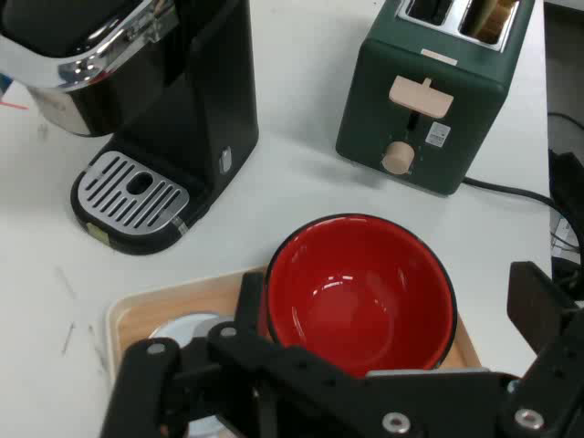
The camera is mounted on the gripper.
Depth estimate for the beige knob, please.
(a) 28 cm
(b) 52 cm
(b) 52 cm
More than 1.1 cm wide: is that true of the beige knob?
(a) Yes
(b) No
(a) Yes
